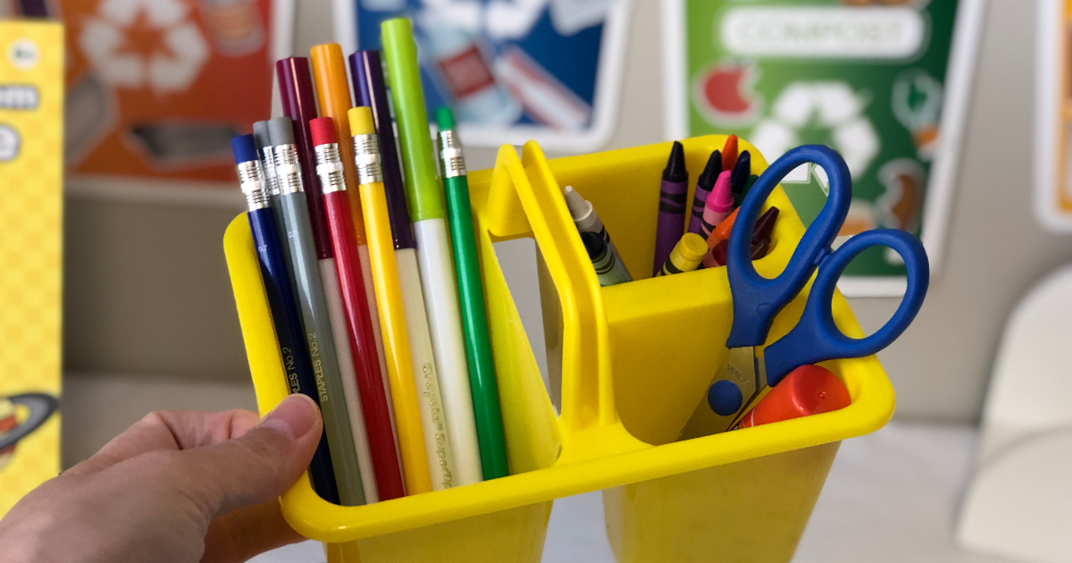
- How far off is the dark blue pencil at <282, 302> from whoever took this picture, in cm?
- 26.1 centimeters.
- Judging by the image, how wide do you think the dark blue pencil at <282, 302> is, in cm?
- Roughly 0.7 centimeters.
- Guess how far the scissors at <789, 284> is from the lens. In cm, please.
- 24.2 centimeters from the camera.
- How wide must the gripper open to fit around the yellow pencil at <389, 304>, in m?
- My estimate is 0.006 meters.
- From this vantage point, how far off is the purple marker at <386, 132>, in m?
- It's 0.277 meters away.
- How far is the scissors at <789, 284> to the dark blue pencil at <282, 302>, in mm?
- It comes to 139 millimeters.
